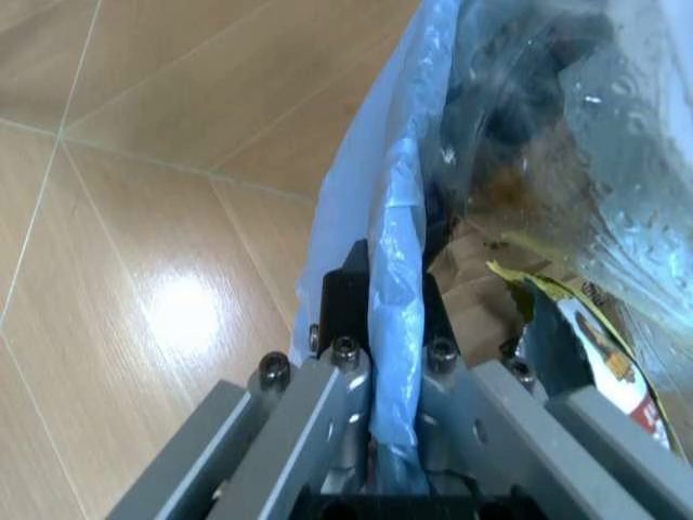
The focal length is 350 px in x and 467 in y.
Depth estimate for the spot at 73,222, please. In centimeters, please. Answer in a sentence.
The z-distance from the camera to the spot at 73,222 is 45.7 centimeters.
Does the spot at 613,69 sit beyond the 5 centimeters mark from the camera? (yes/no)
yes
Which is nearest the camera out of the spot at 118,195 and the spot at 657,260? Answer in a sentence.
Between the spot at 118,195 and the spot at 657,260, the one closer to the camera is the spot at 657,260.
is the spot at 624,160 behind the spot at 155,93 depth-wise
(yes/no)
no
Give me the range from the camera to the spot at 256,250. In centimeters, please. Answer in a sentence.
From where the picture was taken, the spot at 256,250 is about 49.1 centimeters away.
How far do you reckon the spot at 118,195 is from the spot at 256,250? In centimeters, please. Answer in a sentence.
distance from the spot at 118,195 to the spot at 256,250 is roughly 19.2 centimeters
Work out how far the spot at 155,93 is from the spot at 624,160. In centimeters, please. Answer in a sentence.
The Euclidean distance from the spot at 155,93 to the spot at 624,160 measures 55.5 centimeters.
